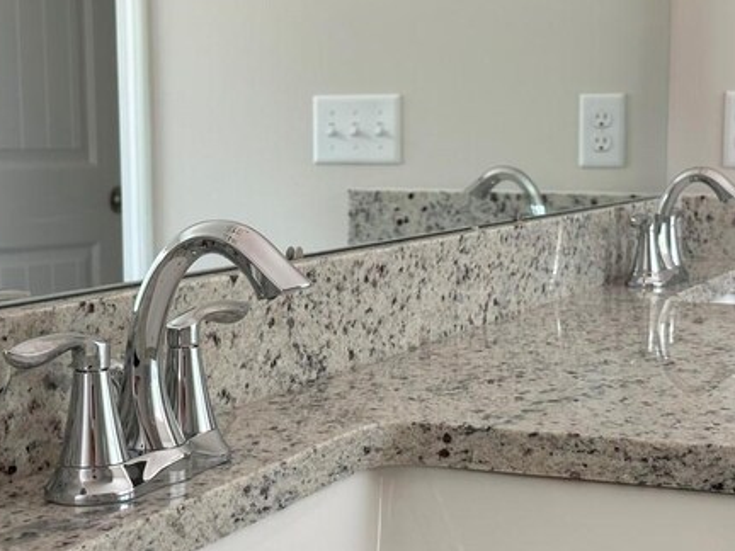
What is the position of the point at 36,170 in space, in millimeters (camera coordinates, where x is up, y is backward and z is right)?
(62, -828, -197)

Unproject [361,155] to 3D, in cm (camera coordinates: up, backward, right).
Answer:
(12, -138, -1)

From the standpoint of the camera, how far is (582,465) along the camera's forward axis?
99cm

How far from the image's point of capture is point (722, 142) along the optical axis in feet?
7.54

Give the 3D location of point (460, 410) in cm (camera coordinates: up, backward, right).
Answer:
(-11, -108, 7)

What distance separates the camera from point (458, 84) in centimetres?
161

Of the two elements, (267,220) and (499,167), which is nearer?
(267,220)

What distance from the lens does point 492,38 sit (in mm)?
1688

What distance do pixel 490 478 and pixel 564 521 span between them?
6cm

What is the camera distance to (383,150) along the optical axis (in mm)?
1444

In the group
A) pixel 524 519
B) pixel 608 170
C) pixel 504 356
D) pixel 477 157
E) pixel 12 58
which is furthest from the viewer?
pixel 608 170

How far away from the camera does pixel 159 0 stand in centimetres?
101

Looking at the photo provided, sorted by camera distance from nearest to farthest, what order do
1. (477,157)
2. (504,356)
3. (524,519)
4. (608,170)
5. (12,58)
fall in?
1. (12,58)
2. (524,519)
3. (504,356)
4. (477,157)
5. (608,170)

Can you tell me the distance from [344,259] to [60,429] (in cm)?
42

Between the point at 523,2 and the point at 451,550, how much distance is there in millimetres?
919

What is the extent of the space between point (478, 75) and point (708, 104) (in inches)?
30.6

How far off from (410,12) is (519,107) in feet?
0.88

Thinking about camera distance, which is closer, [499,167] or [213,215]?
[213,215]

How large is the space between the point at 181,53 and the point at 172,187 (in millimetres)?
123

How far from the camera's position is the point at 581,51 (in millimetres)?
1905

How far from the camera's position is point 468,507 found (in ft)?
3.40

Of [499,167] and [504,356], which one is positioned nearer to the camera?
[504,356]

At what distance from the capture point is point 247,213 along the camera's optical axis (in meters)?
1.16
